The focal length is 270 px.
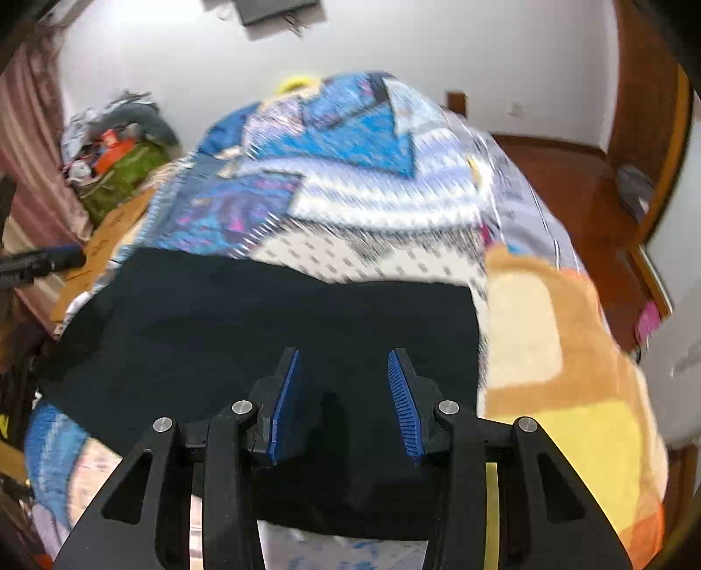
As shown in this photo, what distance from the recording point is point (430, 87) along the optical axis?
3.666ft

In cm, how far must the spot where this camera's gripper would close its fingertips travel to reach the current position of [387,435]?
6.0

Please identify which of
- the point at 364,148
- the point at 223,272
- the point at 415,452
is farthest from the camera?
the point at 364,148

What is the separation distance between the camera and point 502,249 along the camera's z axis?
235 millimetres

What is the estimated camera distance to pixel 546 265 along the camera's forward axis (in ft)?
0.703

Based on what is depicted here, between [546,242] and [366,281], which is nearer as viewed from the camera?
[366,281]

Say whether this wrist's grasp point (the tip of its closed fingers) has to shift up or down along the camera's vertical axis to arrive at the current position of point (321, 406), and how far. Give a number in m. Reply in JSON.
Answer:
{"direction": "down", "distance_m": 0.035}

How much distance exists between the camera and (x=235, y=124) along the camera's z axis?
0.623 m

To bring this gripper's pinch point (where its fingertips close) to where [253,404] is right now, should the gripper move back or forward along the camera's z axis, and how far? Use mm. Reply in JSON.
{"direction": "back", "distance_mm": 53}

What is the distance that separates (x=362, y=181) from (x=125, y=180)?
60.96 inches

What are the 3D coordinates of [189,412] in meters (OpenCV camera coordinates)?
(-0.096, 0.076, 0.138)

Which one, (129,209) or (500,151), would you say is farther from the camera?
(129,209)

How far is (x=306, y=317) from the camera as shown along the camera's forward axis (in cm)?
19.6

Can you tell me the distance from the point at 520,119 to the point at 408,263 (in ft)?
5.655

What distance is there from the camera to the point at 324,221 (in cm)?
31.1

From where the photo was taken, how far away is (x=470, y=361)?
17.4 centimetres

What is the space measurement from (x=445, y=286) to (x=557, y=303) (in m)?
0.110

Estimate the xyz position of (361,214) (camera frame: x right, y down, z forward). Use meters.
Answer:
(0.022, -0.092, 0.317)

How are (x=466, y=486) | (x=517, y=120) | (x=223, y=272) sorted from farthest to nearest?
(x=517, y=120) > (x=223, y=272) > (x=466, y=486)

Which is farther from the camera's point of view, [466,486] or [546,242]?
[546,242]

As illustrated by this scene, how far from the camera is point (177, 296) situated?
0.203 metres

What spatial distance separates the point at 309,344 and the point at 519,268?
200mm

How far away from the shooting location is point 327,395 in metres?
0.161

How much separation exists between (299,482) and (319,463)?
0.68 inches

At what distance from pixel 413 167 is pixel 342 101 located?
0.334 m

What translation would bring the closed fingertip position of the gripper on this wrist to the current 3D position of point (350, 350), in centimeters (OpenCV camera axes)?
(0.4, 0.4, 5.2)

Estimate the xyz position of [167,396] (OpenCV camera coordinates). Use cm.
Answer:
(-11.8, 7.1, 14.5)
